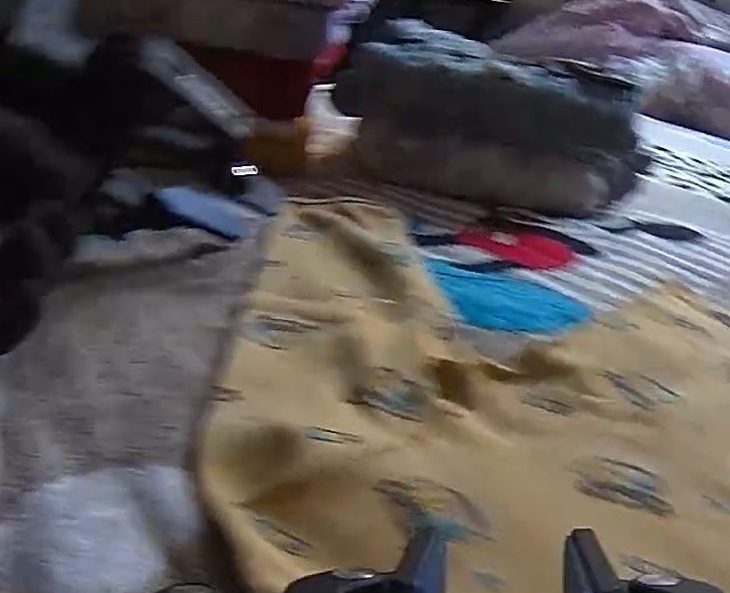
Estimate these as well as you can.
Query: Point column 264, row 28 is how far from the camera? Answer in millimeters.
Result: Roughly 542 mm.
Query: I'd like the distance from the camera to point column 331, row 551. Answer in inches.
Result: Roughly 8.3 in from the viewpoint.
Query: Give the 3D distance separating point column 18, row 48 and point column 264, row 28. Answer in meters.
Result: Roughly 0.313 m.
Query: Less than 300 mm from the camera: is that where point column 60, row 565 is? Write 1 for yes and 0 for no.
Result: 1
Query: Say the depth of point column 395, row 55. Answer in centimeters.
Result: That's 57.2 cm.
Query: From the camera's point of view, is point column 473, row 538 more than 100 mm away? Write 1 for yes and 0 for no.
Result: 1
